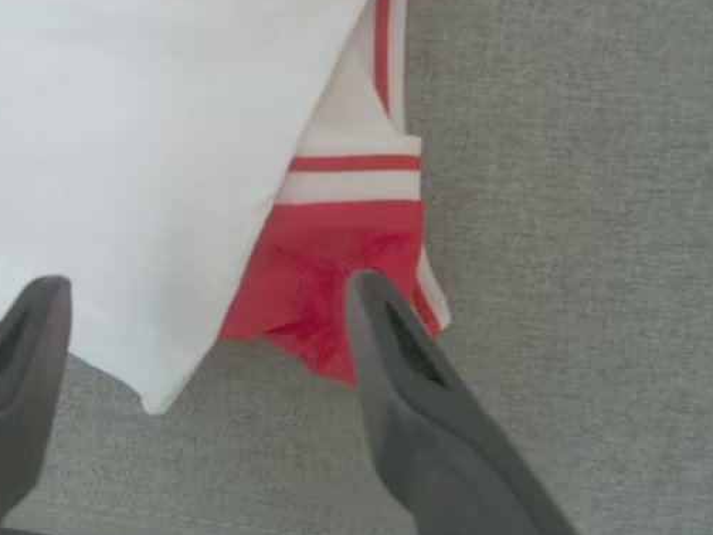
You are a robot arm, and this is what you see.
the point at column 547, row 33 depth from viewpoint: 18.9 cm
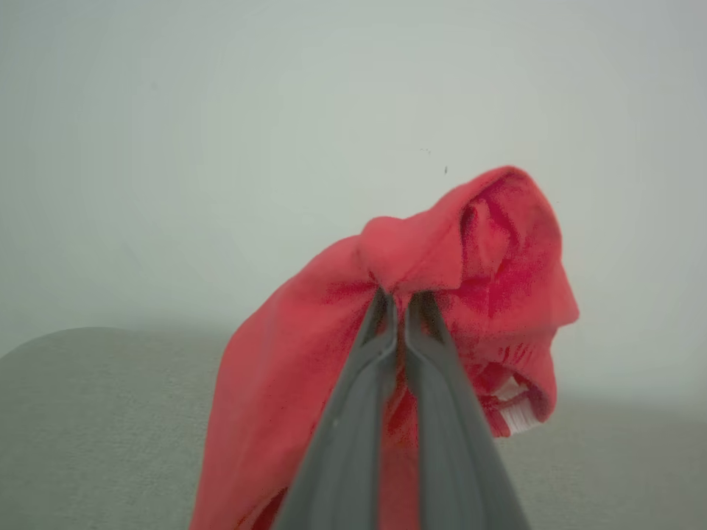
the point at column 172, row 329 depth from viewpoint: 54.9 cm
